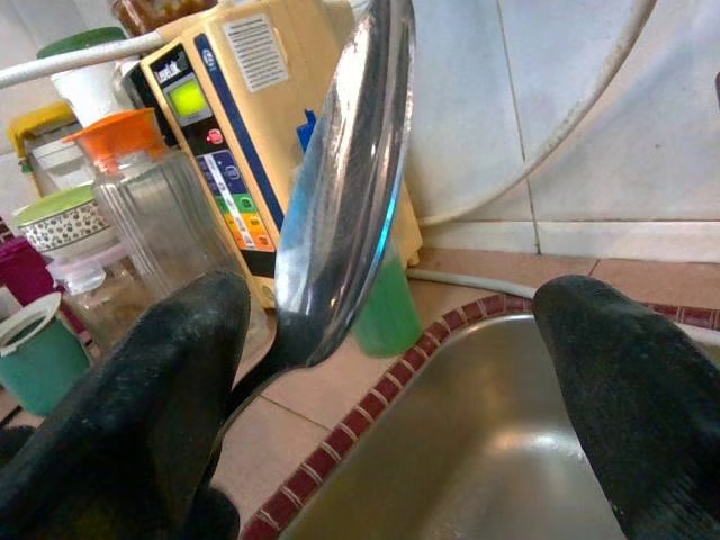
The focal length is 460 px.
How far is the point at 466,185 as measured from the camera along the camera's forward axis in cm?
46.2

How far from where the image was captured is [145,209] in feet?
1.310

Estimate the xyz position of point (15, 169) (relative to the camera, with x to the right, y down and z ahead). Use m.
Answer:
(-0.584, -0.165, 0.769)

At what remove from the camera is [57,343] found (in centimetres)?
46.0

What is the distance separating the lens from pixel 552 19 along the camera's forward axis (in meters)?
0.341

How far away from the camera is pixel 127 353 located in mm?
63

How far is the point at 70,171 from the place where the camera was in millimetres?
719

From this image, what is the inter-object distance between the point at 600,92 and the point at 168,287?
400 millimetres

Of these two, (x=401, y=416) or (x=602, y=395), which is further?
(x=401, y=416)

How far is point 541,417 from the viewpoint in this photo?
1.370 ft

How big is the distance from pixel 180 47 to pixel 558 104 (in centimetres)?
30.6

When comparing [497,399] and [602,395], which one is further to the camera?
[497,399]

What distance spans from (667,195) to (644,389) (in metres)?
0.353

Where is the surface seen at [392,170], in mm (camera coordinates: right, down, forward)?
(6, -17, 81)

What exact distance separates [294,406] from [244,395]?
300mm

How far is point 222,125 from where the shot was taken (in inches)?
14.32

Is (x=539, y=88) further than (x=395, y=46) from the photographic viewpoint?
Yes

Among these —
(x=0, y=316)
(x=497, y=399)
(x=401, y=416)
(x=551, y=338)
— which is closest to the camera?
(x=551, y=338)

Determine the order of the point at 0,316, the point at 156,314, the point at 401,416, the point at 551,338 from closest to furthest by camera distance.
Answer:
1. the point at 156,314
2. the point at 551,338
3. the point at 401,416
4. the point at 0,316

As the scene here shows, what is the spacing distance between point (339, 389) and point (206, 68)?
0.273 meters

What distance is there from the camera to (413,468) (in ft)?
1.220

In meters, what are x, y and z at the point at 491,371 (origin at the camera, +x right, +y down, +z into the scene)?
(0.121, 0.096, 0.406)

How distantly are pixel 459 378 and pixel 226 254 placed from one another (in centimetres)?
25.1
